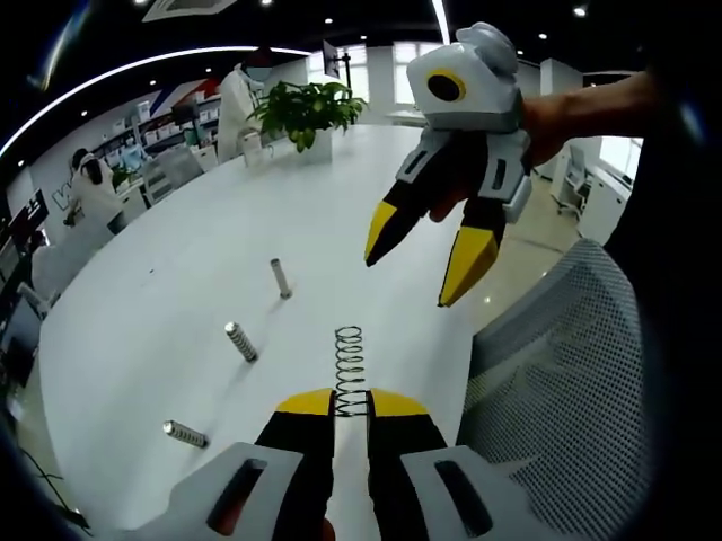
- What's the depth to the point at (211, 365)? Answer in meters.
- 0.231 meters
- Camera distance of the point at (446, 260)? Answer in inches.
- 13.5 inches
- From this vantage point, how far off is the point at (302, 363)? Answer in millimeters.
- 236 millimeters
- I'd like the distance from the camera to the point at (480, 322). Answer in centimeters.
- 121.5 centimeters
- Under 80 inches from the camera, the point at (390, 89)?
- no
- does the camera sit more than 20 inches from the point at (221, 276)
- no
